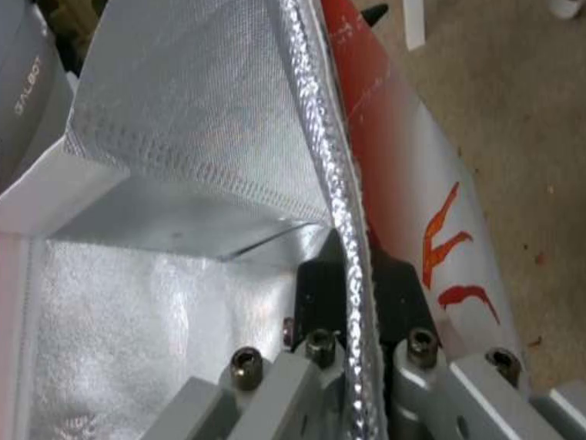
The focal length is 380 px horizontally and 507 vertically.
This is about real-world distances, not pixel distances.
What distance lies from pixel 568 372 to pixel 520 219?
0.24m

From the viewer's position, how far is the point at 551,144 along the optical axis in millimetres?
774

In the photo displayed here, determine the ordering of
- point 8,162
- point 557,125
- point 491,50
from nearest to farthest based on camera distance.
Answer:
point 8,162 < point 557,125 < point 491,50

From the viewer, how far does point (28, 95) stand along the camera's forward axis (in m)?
0.30

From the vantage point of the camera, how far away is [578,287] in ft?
2.06

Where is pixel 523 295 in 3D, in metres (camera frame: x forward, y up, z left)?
(0.659, -0.105, -0.427)

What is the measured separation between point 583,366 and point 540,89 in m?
0.50

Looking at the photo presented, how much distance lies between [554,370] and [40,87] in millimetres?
746

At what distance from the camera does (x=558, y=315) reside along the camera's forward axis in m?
0.62

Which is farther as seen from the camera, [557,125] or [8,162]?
[557,125]

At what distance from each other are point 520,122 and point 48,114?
0.89 meters

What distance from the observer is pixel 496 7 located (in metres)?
1.01

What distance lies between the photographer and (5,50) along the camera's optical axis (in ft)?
0.96

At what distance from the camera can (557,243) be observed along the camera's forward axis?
67.7 cm

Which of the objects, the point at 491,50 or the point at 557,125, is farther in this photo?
the point at 491,50

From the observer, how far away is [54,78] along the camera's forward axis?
32.8cm

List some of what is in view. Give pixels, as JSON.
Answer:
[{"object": "bag", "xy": [353, 267]}]

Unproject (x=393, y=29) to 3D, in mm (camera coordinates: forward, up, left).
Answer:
(1140, 436, -307)
